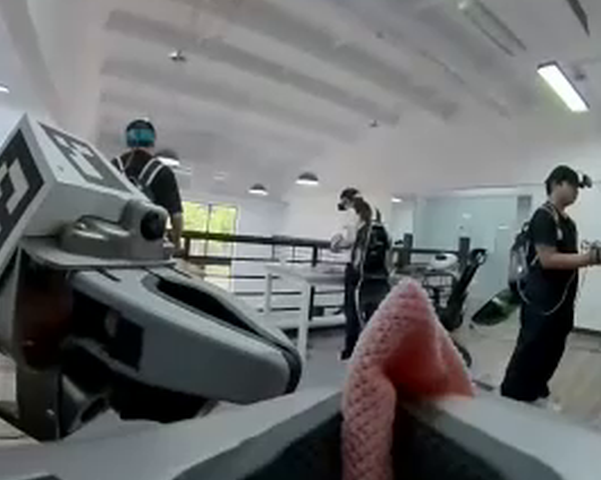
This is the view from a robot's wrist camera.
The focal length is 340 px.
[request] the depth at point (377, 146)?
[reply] Roughly 6.1 meters.
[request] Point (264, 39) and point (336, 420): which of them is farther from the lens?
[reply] Point (264, 39).
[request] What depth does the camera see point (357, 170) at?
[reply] Roughly 6.2 meters.
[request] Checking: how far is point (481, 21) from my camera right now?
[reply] Roughly 2.2 meters.
